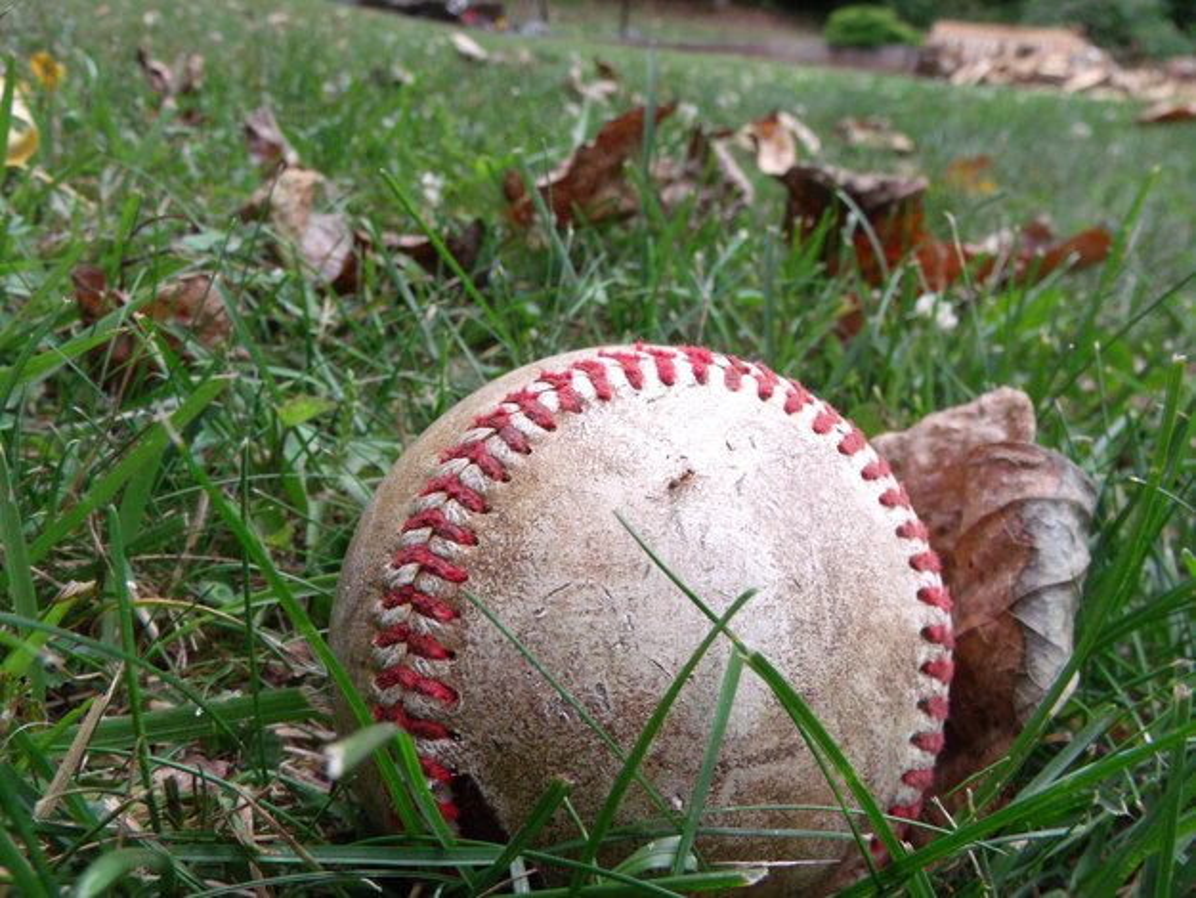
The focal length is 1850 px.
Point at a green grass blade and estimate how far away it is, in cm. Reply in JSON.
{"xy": [650, 732], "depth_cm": 19.7}
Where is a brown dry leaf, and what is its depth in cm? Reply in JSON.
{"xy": [996, 564], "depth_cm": 25.8}
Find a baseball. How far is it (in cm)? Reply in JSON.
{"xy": [629, 621], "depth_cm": 21.1}
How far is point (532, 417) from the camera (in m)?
0.227
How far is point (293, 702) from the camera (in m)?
0.225
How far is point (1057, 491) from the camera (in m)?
0.261
